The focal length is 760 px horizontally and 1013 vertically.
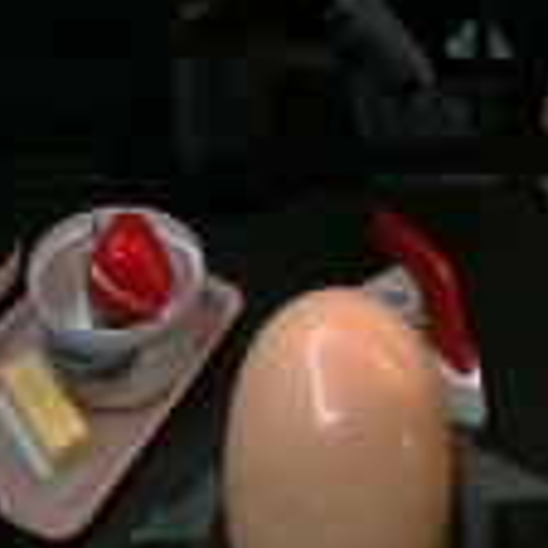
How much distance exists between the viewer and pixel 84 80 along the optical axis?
0.819 metres

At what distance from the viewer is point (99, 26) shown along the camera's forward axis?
82.0cm

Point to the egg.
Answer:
(341, 492)

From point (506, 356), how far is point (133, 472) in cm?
28.0

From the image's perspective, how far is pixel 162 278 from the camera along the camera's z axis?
1.699ft

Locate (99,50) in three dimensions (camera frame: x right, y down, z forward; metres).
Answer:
(-0.181, -0.173, 0.831)

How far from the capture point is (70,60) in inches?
32.82

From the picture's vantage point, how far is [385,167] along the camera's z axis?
720mm

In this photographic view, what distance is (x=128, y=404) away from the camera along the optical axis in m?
0.511

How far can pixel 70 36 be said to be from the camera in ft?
2.706

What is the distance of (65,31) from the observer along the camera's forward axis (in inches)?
32.36

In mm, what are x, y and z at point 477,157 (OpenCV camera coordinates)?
(195, -83, 725)
